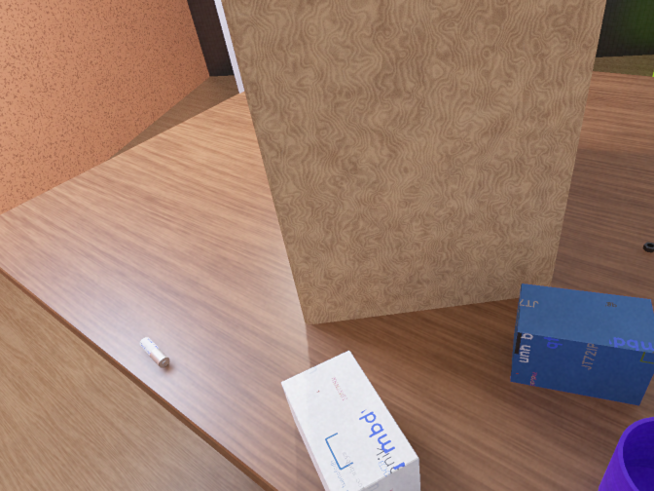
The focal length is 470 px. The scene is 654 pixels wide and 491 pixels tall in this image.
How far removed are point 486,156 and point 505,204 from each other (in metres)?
0.064

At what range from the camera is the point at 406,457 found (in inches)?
14.72

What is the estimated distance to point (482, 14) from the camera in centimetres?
37.6

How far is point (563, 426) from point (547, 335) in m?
0.091

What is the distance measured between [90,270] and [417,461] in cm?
59.7

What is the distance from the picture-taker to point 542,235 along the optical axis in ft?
1.690

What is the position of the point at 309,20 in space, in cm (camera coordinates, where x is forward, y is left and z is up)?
(37.7, 1.3, 17.8)

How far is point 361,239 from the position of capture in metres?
0.512

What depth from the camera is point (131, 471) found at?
53.76 inches

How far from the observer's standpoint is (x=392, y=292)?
0.562 metres

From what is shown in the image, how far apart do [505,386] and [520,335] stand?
74mm

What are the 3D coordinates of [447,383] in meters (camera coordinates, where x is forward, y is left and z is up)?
(0.496, -0.128, -0.145)

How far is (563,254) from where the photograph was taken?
0.620 m

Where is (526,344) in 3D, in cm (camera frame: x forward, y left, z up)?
(44.4, -19.1, -9.4)

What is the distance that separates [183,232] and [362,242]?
1.306 ft

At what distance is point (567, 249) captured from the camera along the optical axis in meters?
0.626

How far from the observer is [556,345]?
43.2 cm
